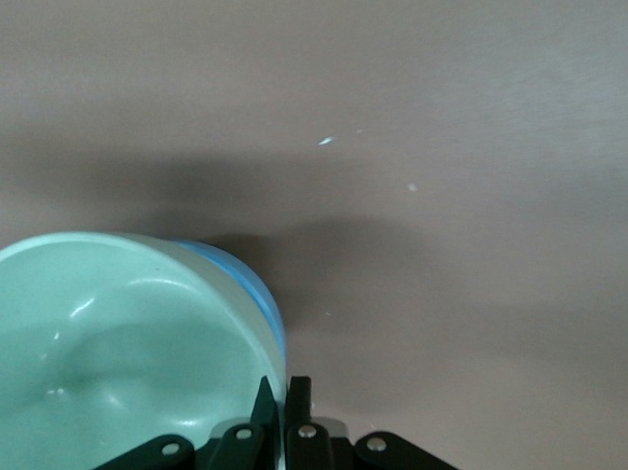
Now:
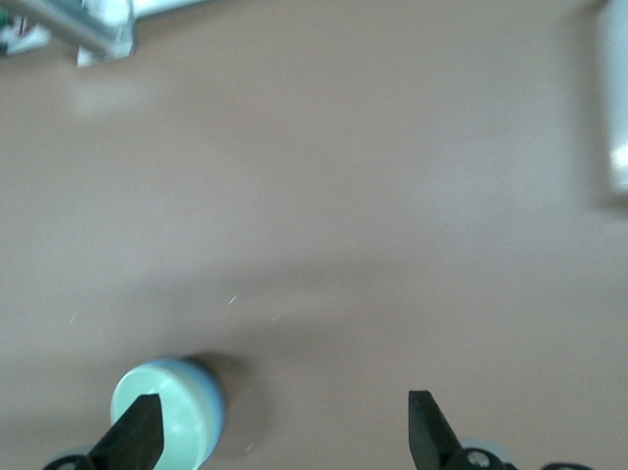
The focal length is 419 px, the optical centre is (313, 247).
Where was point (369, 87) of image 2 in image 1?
out of view
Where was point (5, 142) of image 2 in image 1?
out of view
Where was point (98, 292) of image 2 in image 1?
[49, 90]
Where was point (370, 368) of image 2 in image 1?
[600, 311]
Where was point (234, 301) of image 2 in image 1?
[343, 142]
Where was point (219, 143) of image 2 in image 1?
out of view
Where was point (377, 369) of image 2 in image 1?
[613, 315]
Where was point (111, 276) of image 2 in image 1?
[78, 57]
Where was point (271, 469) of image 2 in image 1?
hidden
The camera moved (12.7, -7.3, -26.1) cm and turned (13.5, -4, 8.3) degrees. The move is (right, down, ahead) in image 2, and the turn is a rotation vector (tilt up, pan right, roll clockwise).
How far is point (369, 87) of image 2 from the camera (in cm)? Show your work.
Same point in image 1: out of view, so can't triangulate
Depth by eye ≈ 46.4 cm
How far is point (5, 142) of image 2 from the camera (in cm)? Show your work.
Same point in image 1: out of view, so can't triangulate
Depth by eye ≈ 58.3 cm
